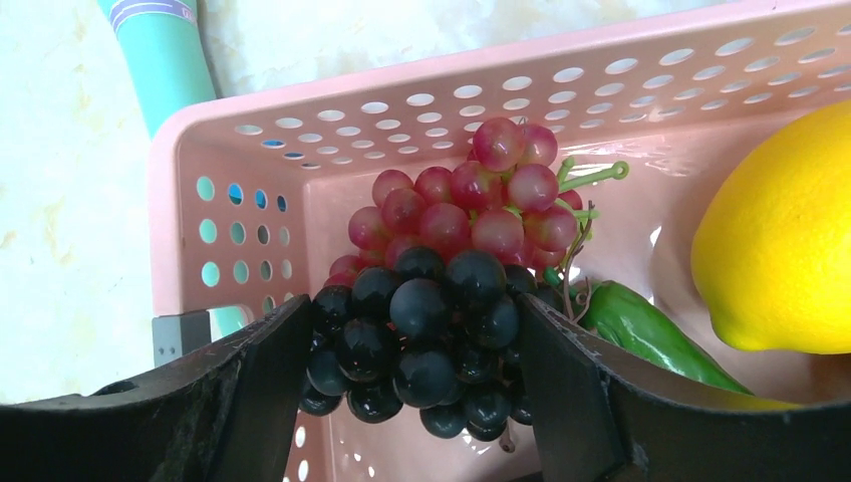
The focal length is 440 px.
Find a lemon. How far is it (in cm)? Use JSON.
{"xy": [772, 236], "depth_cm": 12.7}
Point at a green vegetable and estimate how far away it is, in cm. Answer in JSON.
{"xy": [630, 323], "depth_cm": 15.8}
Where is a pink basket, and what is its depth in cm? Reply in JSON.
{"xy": [660, 92], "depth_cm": 14.8}
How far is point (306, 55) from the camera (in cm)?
22.1
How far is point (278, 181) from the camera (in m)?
0.191
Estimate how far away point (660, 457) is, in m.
0.060
